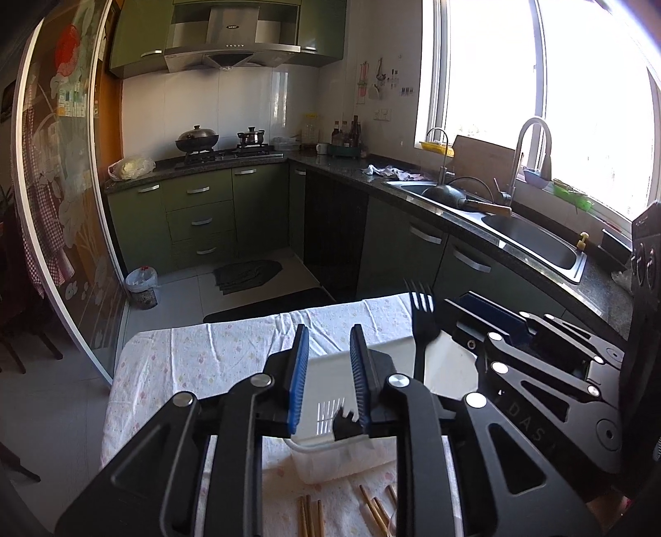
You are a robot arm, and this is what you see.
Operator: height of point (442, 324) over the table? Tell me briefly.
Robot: It's 19.4 cm up.
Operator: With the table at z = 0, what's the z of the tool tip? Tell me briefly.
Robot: I'd estimate 19.5 cm.
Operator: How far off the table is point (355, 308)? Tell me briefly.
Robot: Its height is 0.0 cm.
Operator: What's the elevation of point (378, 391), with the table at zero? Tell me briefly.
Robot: Its height is 22.2 cm.
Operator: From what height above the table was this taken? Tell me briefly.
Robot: It's 29.5 cm up.
